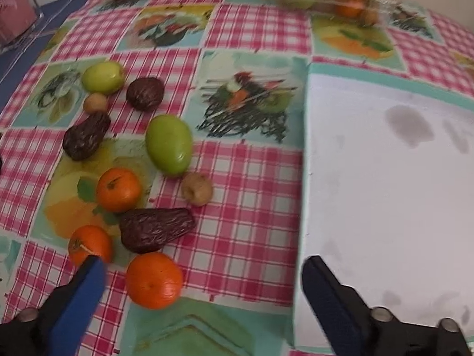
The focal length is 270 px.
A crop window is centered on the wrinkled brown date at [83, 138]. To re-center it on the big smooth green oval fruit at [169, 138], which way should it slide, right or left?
right
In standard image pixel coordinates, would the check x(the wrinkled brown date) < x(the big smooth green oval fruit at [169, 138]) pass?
yes
